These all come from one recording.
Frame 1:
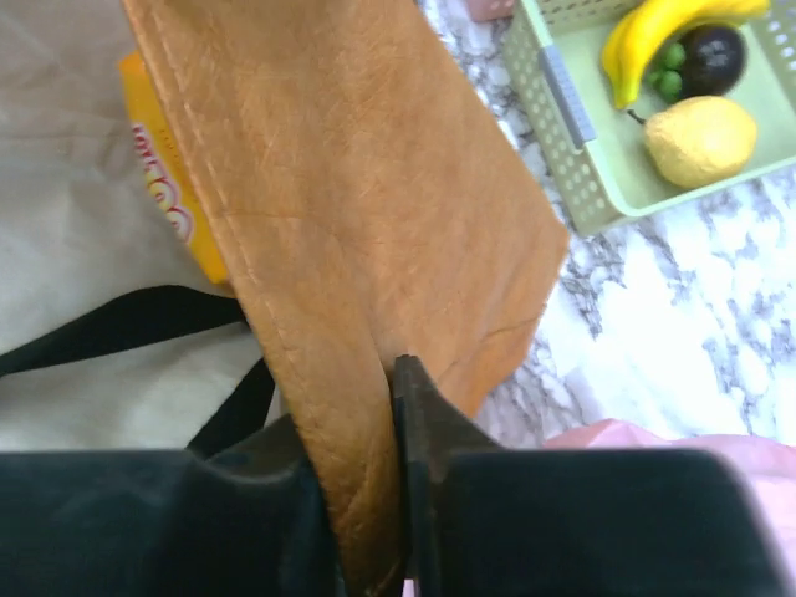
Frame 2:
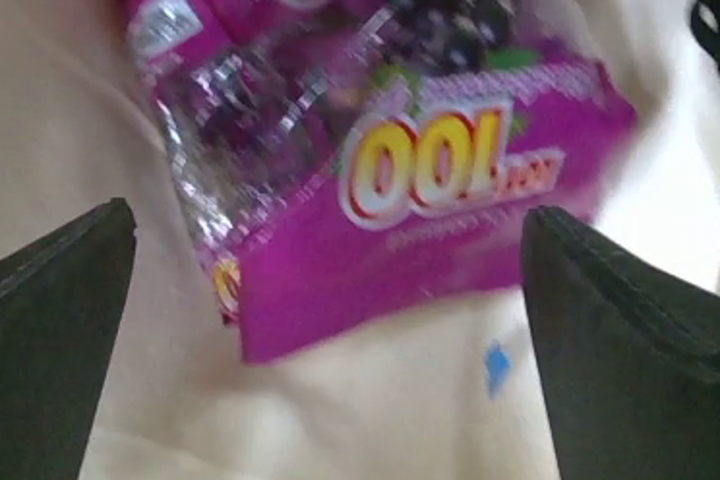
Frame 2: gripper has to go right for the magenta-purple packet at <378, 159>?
yes

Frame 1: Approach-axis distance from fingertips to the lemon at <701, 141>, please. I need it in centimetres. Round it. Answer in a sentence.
The gripper's remaining advance to be level with the lemon at <701, 141> is 26 cm.

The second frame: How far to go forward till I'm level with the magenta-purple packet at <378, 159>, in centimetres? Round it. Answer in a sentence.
Only counting the approach direction, the magenta-purple packet at <378, 159> is forward of the fingertip plane by 5 cm.

